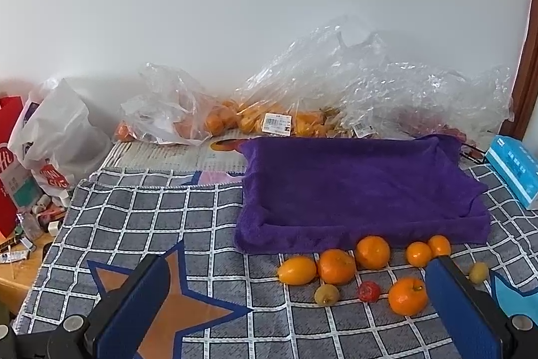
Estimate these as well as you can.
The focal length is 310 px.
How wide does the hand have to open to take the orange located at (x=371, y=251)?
1.6 inches
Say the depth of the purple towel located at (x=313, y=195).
17.2 inches
